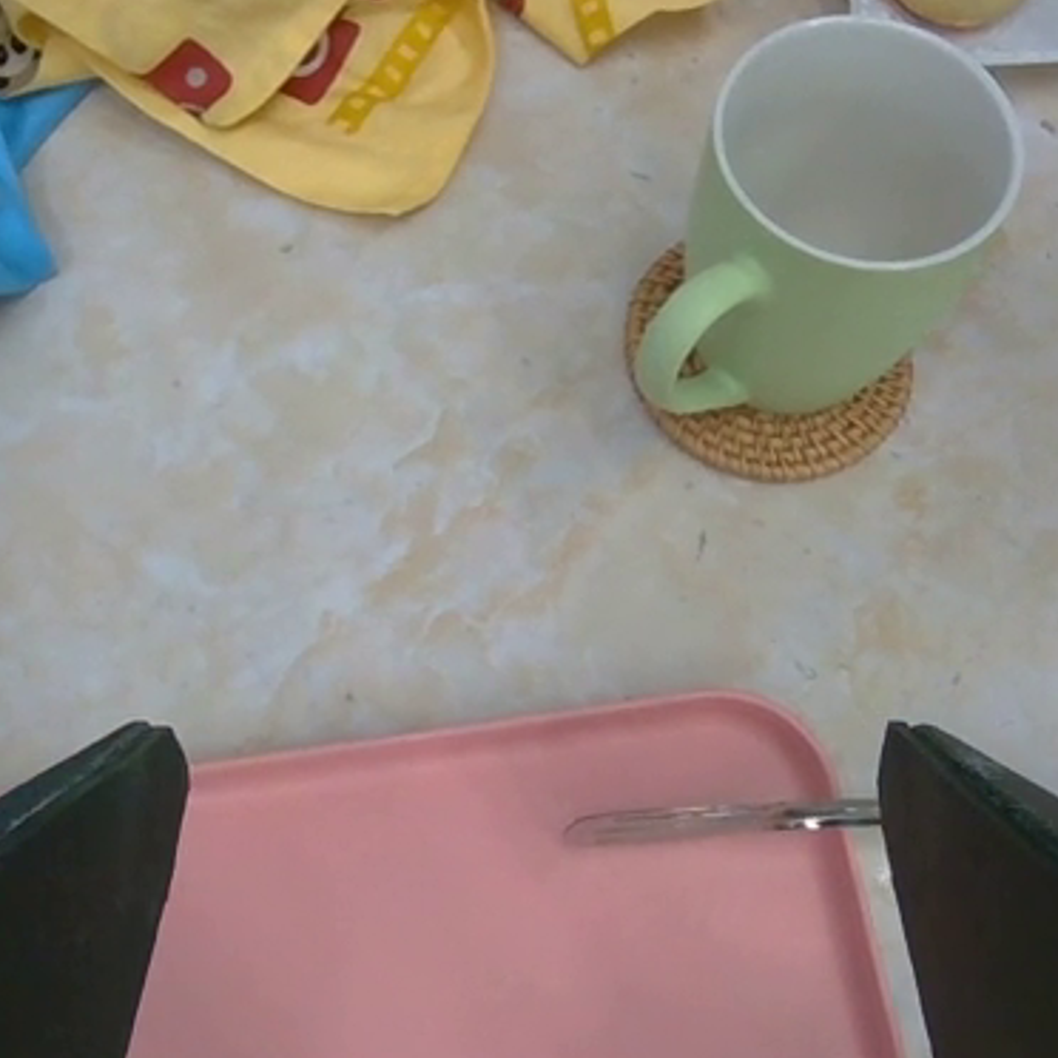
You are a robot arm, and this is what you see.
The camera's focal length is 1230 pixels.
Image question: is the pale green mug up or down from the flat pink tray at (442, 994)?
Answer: Up
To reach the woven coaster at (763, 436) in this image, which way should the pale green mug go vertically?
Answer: Down
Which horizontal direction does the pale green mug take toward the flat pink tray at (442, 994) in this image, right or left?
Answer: Left
